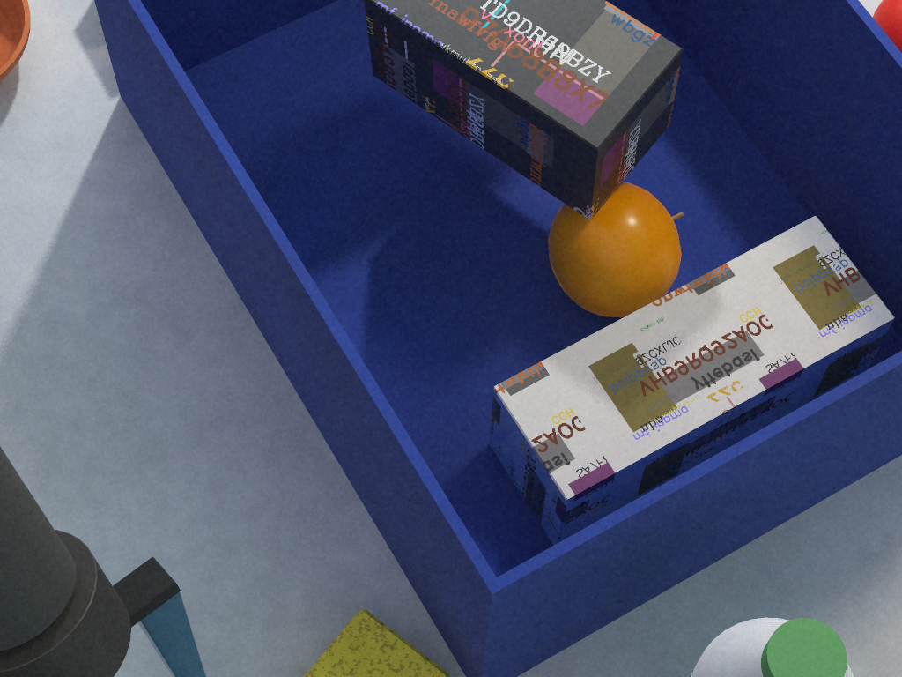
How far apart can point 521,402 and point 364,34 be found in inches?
11.16

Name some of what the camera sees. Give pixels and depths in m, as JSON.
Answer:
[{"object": "box", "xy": [685, 377], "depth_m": 0.867}]

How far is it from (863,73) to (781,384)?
155mm

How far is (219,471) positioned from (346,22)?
0.931 ft

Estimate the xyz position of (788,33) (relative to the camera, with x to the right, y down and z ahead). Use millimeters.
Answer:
(172, -155, 914)

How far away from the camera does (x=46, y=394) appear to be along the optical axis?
939 mm

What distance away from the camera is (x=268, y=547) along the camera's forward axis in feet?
2.968

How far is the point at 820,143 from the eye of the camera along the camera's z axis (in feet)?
3.077

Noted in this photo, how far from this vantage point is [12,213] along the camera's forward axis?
0.985 metres

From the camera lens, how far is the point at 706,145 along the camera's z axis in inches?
39.67

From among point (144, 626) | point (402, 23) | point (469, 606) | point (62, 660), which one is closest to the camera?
point (62, 660)

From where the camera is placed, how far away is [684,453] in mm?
882

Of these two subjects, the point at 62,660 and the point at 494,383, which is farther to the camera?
the point at 494,383

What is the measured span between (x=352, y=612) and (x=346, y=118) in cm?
28.7

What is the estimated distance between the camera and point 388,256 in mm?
974

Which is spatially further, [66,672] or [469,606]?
[469,606]

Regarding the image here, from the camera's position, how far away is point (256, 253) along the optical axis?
848mm

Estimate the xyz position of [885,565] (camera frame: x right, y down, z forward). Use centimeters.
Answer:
(22.0, 11.5, 90.6)
